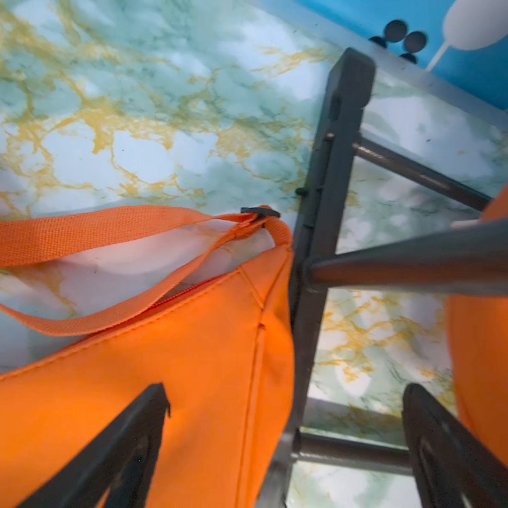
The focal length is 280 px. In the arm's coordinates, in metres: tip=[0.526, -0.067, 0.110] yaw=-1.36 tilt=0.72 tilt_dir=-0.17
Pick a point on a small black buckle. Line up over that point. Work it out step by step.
Small black buckle: at (260, 212)
Spot straight below the gripper: (244, 362)
Offset right in the image ≈ 0.011 m
Offset up in the image ≈ 0.079 m
Image right, in the arm's axes = (cos(yaw), sin(yaw)) = (cos(-1.36), sin(-1.36)) = (0.209, -0.978)
Image up, in the arm's axes = (-sin(yaw), cos(yaw)) = (0.978, 0.209)
Move = offset right × image right + offset up × image up = 0.011 × (0.209, -0.978) + 0.079 × (0.978, 0.209) = (0.080, 0.006) m
Target = tip + move = (0.526, -0.067) + (0.080, 0.006) = (0.606, -0.061) m
Distance to move = √(0.080² + 0.006²) = 0.080 m
Lined up to begin with (within 0.02 m)? 0.080 ≥ 0.02, so no
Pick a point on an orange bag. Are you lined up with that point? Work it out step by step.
Orange bag: at (69, 418)
Spot straight below the gripper: (244, 362)
Offset right in the image ≈ -0.079 m
Offset up in the image ≈ -0.019 m
Image right, in the arm's axes = (cos(yaw), sin(yaw)) = (cos(-1.36), sin(-1.36)) = (0.209, -0.978)
Image up, in the arm's axes = (-sin(yaw), cos(yaw)) = (0.978, 0.209)
Move = offset right × image right + offset up × image up = -0.079 × (0.209, -0.978) + (-0.019) × (0.978, 0.209) = (-0.035, 0.073) m
Target = tip + move = (0.526, -0.067) + (-0.035, 0.073) = (0.491, 0.006) m
Distance to move = √((-0.035)² + 0.073²) = 0.081 m
Lined up (within 0.02 m)? 0.081 ≥ 0.02, so no
